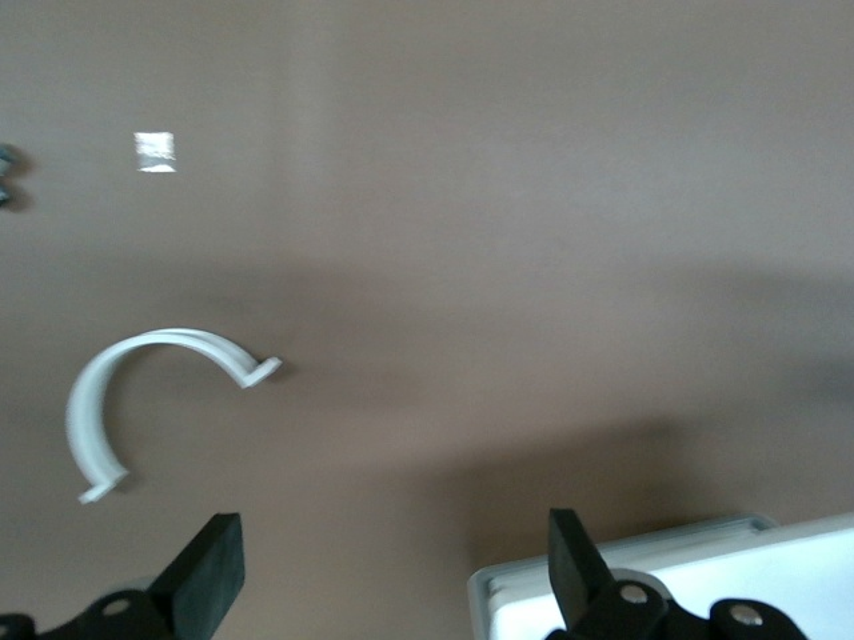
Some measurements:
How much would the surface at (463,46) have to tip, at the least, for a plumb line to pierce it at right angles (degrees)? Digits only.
0

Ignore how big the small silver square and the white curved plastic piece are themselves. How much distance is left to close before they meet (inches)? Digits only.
4.9

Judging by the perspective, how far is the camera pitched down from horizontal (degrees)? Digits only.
80

